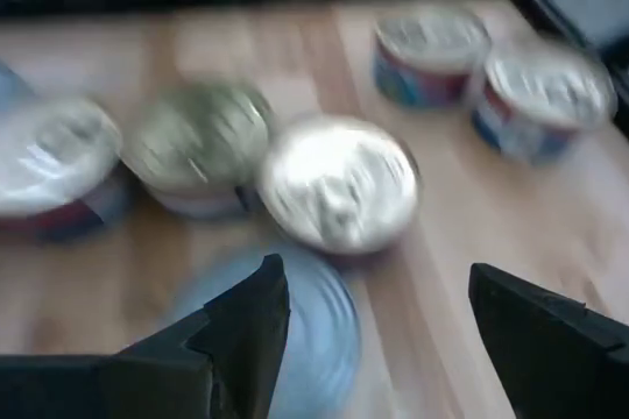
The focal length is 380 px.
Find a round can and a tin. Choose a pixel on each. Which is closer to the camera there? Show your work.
Round can: at (432, 44), depth ≈ 27.4 cm
Tin: at (337, 178), depth ≈ 20.2 cm
Depths: 20.2 < 27.4
Closer: tin
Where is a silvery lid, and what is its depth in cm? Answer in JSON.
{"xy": [47, 144], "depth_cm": 20.2}
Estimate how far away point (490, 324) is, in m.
0.093
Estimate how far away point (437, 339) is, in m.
0.198
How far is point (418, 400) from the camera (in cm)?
18.2
